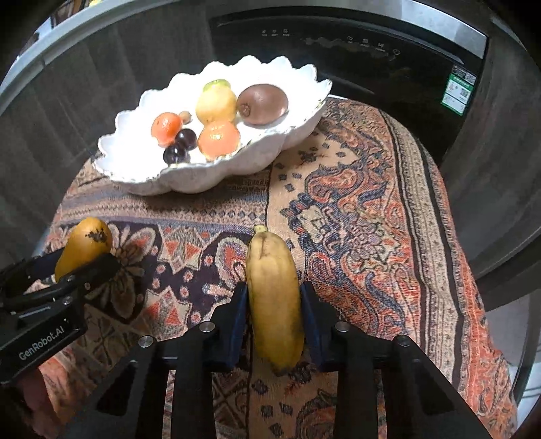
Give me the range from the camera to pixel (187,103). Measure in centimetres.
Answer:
26.7 cm
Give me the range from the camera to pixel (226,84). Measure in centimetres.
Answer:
24.7 cm
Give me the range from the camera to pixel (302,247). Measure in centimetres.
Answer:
15.9 cm
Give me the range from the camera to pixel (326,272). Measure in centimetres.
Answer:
14.7 cm
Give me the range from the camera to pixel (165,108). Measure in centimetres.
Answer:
25.3 cm
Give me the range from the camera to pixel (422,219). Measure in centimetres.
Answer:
16.2 cm
